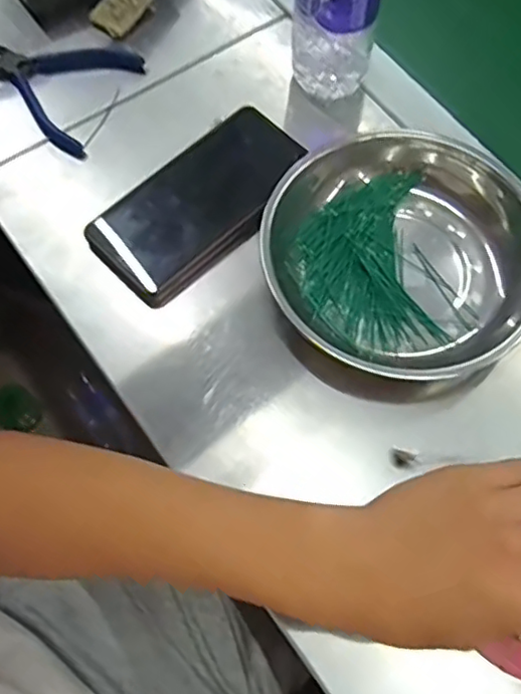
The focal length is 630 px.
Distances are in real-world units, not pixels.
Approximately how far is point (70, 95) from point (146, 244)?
0.527 feet

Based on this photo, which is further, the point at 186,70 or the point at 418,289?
the point at 186,70

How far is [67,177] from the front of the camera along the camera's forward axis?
1.607 feet

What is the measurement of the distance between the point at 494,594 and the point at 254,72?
17.43 inches

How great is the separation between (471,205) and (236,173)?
6.64 inches

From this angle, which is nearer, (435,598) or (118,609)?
(435,598)

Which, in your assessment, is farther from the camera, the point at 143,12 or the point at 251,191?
the point at 143,12

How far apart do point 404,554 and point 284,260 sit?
220 millimetres

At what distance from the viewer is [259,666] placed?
46.8 cm

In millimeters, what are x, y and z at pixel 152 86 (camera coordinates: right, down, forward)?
(-87, -212, 530)

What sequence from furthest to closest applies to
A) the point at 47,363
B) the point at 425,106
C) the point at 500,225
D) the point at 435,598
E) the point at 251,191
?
the point at 47,363 > the point at 425,106 > the point at 251,191 > the point at 500,225 > the point at 435,598

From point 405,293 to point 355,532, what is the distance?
0.625 ft

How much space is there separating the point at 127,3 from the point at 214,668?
1.759 ft

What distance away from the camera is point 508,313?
0.407 m

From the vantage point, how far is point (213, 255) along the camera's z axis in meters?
0.455

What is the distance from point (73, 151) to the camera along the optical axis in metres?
0.500

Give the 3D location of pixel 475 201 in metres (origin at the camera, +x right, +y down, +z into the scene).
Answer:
(0.145, -0.098, 0.423)

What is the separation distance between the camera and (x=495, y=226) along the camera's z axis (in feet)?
1.375

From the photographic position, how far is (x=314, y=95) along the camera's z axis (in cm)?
52.1

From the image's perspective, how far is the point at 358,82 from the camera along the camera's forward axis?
51.7cm

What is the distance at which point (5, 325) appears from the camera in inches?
46.76

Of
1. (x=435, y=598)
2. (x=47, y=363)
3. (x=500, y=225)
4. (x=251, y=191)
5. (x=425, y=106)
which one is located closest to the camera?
(x=435, y=598)

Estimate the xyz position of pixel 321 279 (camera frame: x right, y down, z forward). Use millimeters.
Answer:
(43, -47, 443)
